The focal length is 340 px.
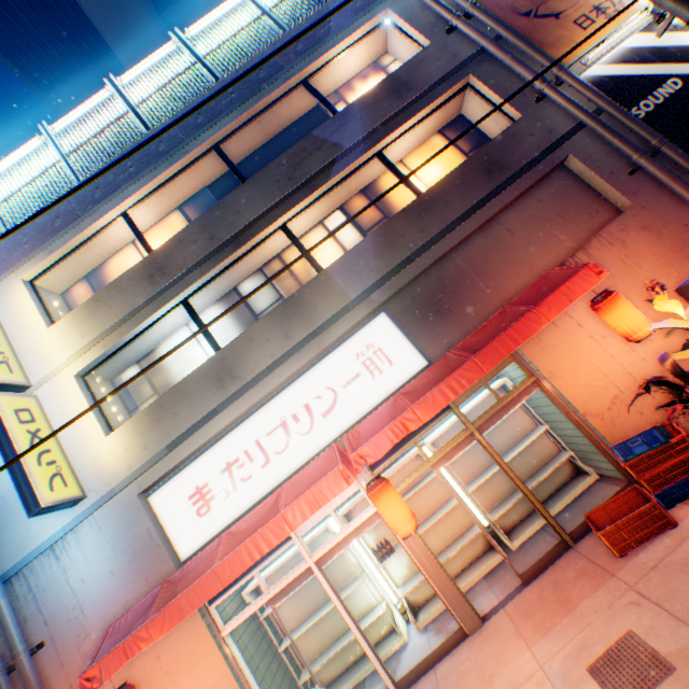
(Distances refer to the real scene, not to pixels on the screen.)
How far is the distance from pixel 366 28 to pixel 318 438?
33.4 ft

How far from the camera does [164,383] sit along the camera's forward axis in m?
8.30

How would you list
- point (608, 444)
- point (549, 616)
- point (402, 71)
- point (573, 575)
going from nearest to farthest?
1. point (549, 616)
2. point (573, 575)
3. point (608, 444)
4. point (402, 71)

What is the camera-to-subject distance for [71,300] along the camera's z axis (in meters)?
9.12

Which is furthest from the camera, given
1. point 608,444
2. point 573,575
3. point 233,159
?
point 233,159

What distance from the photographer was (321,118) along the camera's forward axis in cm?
955

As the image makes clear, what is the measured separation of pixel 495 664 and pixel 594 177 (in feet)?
29.0

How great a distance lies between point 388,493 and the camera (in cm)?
552

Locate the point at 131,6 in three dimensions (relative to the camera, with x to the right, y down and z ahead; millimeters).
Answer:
(-9422, -14956, 15266)

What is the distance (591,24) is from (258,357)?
1046 centimetres

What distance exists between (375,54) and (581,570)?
1257 cm

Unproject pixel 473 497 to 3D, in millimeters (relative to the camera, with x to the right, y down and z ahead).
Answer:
(2881, 3436, 7715)

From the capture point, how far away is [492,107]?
7980mm

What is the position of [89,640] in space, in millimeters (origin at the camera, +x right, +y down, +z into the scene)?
(-4602, 5341, 6227)

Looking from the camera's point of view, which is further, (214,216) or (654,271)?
(214,216)

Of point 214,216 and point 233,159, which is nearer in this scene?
point 214,216

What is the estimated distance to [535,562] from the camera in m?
5.87

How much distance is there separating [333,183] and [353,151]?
0.87 meters

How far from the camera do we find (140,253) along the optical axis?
9203 millimetres

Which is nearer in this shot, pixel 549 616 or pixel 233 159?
pixel 549 616

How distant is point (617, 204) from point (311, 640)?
1126 cm

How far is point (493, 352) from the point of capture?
5.60m

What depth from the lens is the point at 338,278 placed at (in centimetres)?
726
